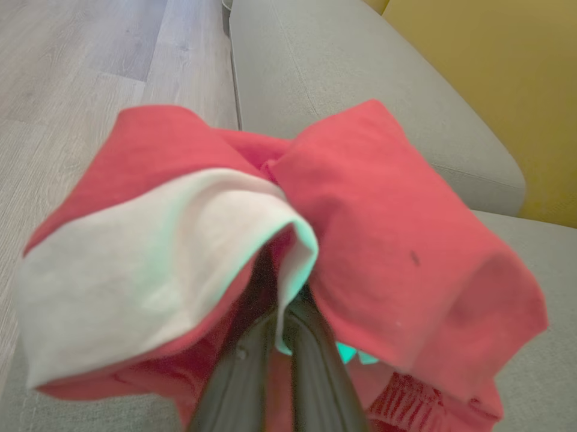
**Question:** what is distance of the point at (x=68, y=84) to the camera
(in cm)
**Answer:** 81.0

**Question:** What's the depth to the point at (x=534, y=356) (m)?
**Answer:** 0.260

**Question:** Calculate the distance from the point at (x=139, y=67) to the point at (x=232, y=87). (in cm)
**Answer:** 32.2

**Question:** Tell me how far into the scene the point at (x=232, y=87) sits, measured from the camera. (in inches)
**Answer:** 44.1

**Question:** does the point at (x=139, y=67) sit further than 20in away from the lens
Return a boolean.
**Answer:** true

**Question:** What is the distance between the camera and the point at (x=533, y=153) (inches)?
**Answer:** 26.5

